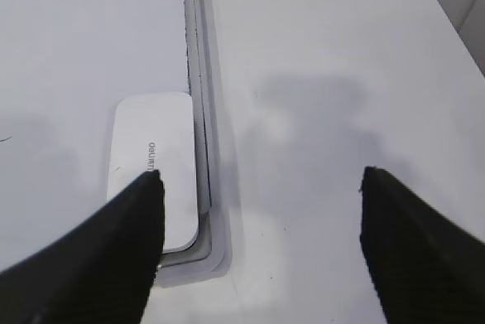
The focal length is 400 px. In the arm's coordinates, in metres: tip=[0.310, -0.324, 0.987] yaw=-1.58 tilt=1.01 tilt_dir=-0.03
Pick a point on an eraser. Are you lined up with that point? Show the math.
Eraser: at (156, 162)
Going straight down, the gripper lands at: (248, 299)
Offset right in the picture ≈ -0.069 m
Offset up in the picture ≈ 0.086 m
Picture right, in the arm's axes = (cos(yaw), sin(yaw)) = (cos(-1.58), sin(-1.58)) = (-0.009, -1.000)
Picture up, in the arm's axes = (-sin(yaw), cos(yaw)) = (1.000, -0.009)
Move = offset right × picture right + offset up × picture up = -0.069 × (-0.009, -1.000) + 0.086 × (1.000, -0.009) = (0.087, 0.068) m
New position = tip + move = (0.310, -0.324) + (0.087, 0.068) = (0.397, -0.256) m
Length of the move = √(0.087² + 0.068²) = 0.110 m
Lined up (within 0.02 m)? 0.110 ≥ 0.02, so no
